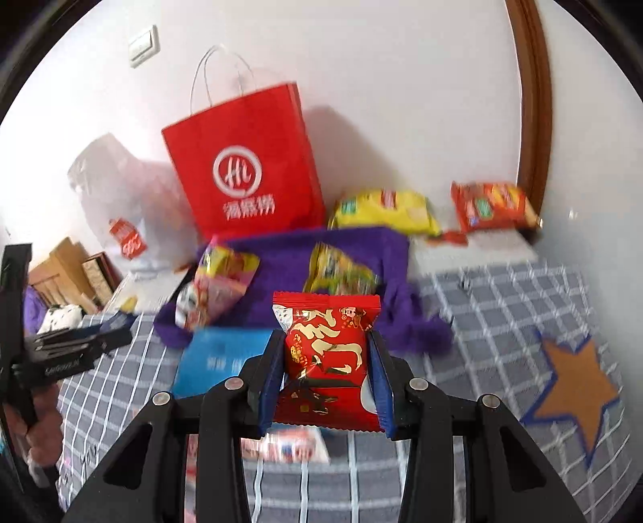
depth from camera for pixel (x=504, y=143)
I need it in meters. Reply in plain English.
Maybe 0.372 m.
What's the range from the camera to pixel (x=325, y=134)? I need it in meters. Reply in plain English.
About 0.409 m.
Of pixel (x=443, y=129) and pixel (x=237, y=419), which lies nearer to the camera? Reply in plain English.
Pixel (x=237, y=419) is in front.
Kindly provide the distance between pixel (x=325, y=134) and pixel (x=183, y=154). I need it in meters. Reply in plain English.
The distance is about 0.255 m.
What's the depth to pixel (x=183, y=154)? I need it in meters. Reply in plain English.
Around 0.318 m.
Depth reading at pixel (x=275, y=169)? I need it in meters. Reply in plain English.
0.338 m.
